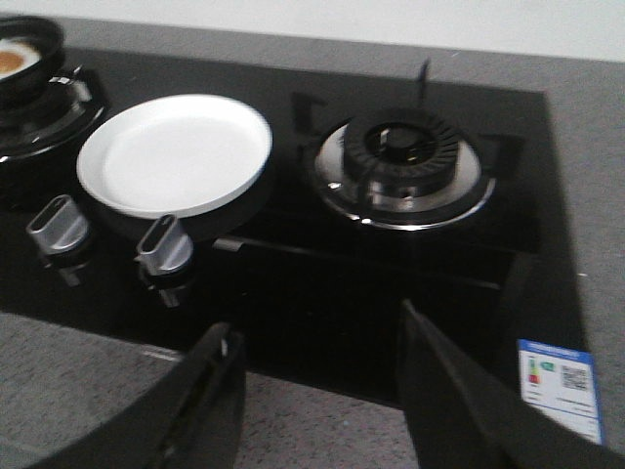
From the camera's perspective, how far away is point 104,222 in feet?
1.425

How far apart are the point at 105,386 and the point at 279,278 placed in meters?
0.144

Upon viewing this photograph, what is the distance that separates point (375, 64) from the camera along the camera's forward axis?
612mm

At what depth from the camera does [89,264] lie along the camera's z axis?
1.326 feet

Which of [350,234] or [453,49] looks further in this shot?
[453,49]

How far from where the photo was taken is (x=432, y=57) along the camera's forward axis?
2.037 ft

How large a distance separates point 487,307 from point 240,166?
0.845 feet

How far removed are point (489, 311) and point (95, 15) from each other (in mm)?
709

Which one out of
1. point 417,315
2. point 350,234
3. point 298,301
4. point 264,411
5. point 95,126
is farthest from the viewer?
point 95,126

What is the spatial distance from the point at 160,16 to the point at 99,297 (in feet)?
1.639

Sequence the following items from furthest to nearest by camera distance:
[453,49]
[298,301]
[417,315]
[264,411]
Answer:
1. [453,49]
2. [298,301]
3. [264,411]
4. [417,315]

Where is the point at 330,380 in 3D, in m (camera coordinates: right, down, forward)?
(0.014, 0.107, 0.328)

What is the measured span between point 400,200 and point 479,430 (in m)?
0.364

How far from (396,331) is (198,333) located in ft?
0.477

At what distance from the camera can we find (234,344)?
10.4 cm

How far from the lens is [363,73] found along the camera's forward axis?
23.50 inches

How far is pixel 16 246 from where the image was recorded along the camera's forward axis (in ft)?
1.378

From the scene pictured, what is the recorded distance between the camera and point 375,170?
423mm

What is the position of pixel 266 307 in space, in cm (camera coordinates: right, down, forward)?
(-3.3, 6.4, 36.8)

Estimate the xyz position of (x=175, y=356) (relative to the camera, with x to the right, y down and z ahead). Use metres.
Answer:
(-0.096, 0.095, 0.347)

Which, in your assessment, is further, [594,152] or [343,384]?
[594,152]

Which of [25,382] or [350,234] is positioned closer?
[25,382]

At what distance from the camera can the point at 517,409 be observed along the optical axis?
0.074 meters
